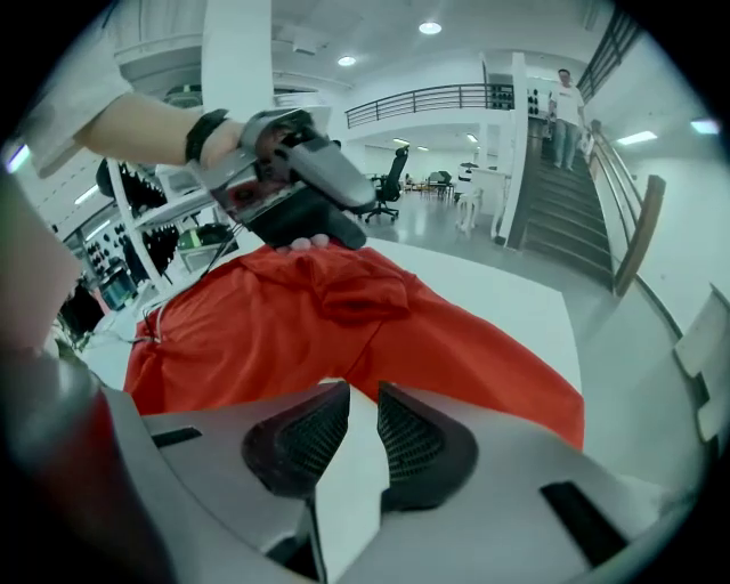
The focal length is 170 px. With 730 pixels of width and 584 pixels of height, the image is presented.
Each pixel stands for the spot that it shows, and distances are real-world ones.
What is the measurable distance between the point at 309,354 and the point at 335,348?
0.085 ft

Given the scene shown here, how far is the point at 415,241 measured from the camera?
5.878ft

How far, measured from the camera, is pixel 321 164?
0.09 metres

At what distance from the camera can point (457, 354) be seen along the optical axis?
0.468 ft

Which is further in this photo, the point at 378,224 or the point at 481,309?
the point at 378,224

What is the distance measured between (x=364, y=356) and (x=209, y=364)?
0.576ft

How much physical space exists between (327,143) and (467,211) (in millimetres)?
2332

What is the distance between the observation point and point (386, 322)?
176mm

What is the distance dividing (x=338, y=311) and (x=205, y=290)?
0.32 m

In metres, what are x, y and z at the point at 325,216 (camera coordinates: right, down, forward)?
(-0.042, -0.087, 0.172)

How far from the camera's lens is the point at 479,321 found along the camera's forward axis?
161 millimetres

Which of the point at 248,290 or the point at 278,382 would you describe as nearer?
the point at 278,382

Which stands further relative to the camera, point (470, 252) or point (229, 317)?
point (470, 252)

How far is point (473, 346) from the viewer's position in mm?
148

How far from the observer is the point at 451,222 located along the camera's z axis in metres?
2.26

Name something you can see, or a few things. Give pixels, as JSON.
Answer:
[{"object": "bunched ridge", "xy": [359, 291]}]

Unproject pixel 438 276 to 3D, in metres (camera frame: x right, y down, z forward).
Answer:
(0.116, -0.033, 0.258)

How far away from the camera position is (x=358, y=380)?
14.5cm
